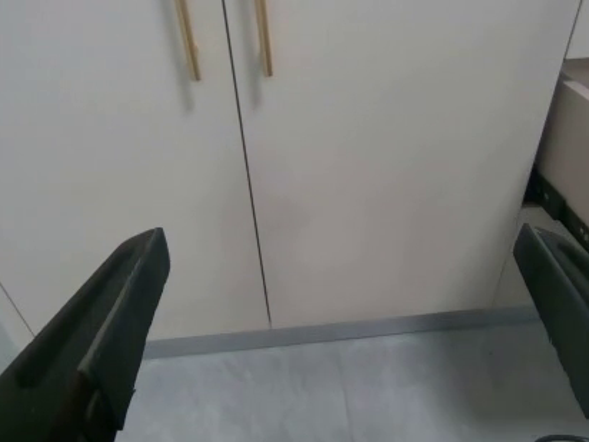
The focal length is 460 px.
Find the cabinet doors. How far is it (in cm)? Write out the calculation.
Position in the image: (398, 129)
Edge pixels: (253, 163), (531, 163)
Size in pixels = 531 - 253 = 278 px
Physical size ≈ 40.7 cm
Depth = focal length · physical size / size in pixels = 460 · 40.7 / 278 = 67.3 cm
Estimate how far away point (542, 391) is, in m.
0.865
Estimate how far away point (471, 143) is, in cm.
65.0
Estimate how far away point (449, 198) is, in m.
0.709
